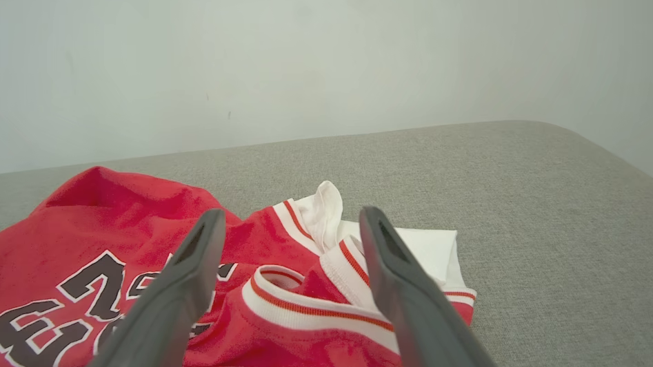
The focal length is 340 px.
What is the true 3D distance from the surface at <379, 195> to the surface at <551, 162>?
Approximately 0.194 meters.

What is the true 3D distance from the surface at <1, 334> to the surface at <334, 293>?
Approximately 0.214 meters.

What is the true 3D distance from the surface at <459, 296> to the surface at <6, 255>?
Approximately 0.327 meters.

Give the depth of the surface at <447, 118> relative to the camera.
Approximately 0.648 meters.

